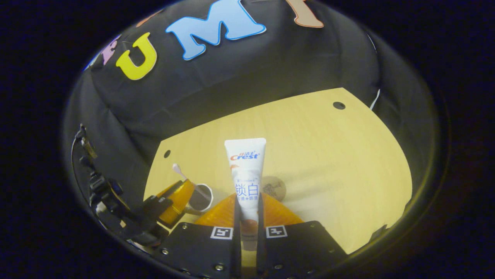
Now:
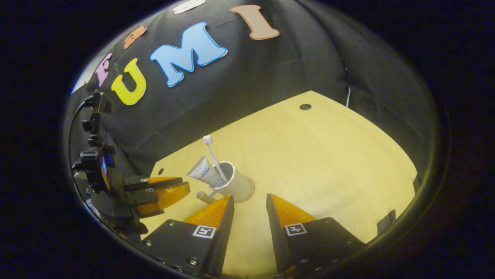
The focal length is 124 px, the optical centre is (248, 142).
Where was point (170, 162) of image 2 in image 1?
[179, 144]
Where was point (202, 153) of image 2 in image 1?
[218, 135]
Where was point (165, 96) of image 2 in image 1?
[179, 70]
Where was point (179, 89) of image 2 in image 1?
[197, 63]
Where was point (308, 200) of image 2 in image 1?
[333, 208]
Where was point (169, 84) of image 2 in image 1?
[186, 57]
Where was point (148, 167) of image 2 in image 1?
[152, 146]
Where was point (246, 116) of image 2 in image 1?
[271, 101]
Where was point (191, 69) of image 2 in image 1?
[216, 42]
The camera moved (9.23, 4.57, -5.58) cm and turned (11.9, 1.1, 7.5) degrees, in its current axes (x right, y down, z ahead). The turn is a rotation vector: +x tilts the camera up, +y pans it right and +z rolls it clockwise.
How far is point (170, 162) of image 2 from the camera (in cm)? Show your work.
Match in image 1: (179, 144)
Lens distortion: too large to triangulate
Estimated depth ≈ 63.8 cm
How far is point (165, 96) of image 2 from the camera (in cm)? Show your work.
Match in image 1: (179, 70)
Lens distortion: too large to triangulate
Estimated depth ≈ 51.6 cm
